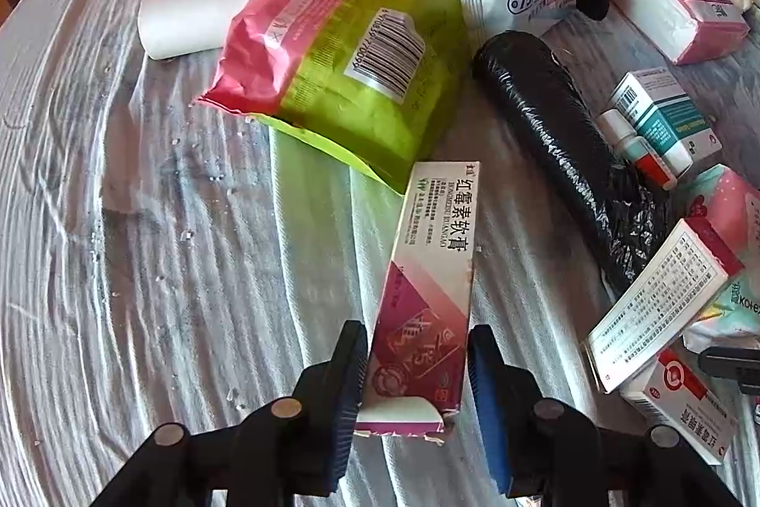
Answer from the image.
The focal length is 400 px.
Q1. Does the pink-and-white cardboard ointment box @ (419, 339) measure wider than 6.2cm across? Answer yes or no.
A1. No

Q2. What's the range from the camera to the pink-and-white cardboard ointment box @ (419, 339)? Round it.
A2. Around 12cm

